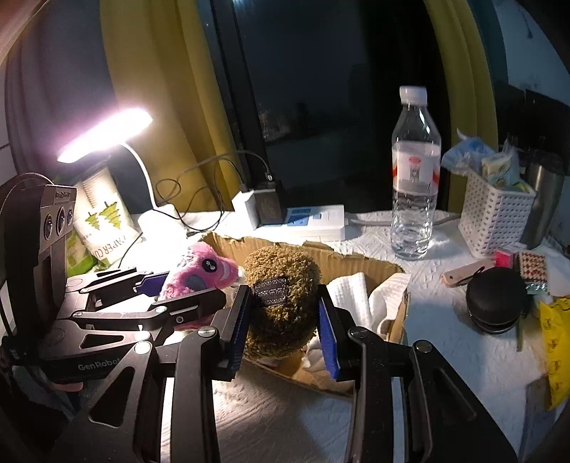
The span of the brown curly plush toy at (284, 277) from edge to edge is 32 mm.
A straight line from the pink plush at (200, 269) to the brown curly plush toy at (284, 277) would be 75 mm long.
Comparing the brown curly plush toy at (284, 277) with the pink plush at (200, 269), the nearer to the camera is the brown curly plush toy.
